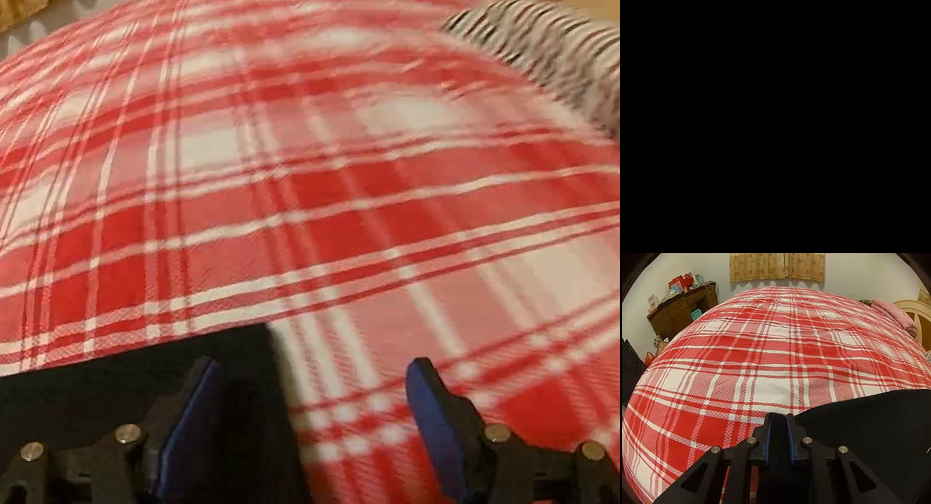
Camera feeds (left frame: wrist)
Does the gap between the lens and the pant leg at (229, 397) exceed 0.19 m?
No
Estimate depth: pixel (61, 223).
19.6 cm
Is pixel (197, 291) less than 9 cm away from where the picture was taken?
No
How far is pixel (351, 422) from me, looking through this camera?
11.6 cm
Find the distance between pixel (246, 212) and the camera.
18.7 cm
